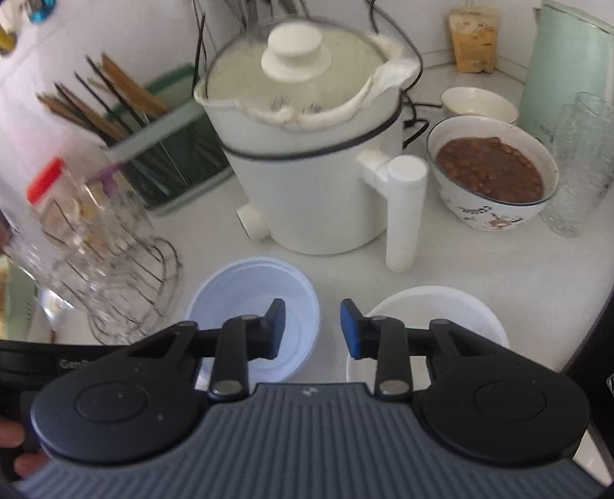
camera range to the point at [500, 192]: 234 mm
camera-to-point at [408, 303] distance: 202 mm
distance from camera to the point at [339, 260]: 285 mm
